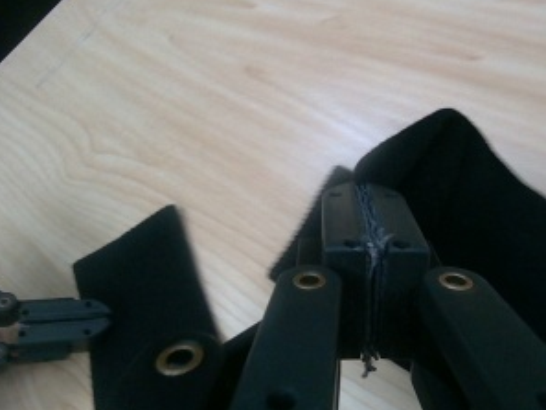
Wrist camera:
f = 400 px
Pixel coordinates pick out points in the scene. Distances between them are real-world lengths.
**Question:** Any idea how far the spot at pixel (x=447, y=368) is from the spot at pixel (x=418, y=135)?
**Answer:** about 6.3 in

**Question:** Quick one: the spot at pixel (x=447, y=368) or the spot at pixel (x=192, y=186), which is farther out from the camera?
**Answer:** the spot at pixel (x=192, y=186)

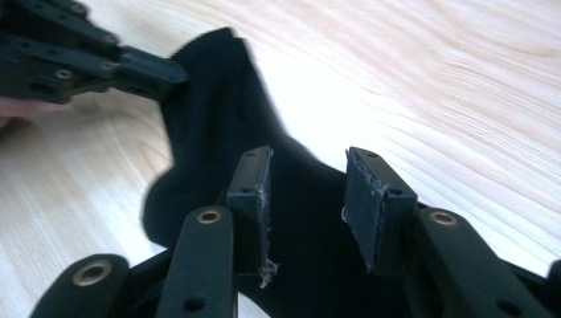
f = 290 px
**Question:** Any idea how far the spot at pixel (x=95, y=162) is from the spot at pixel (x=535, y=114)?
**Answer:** about 10.9 in

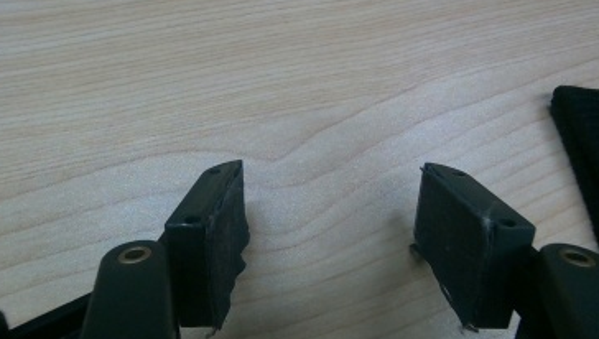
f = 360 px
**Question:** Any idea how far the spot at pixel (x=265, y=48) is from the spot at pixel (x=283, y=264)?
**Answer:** about 3.3 in

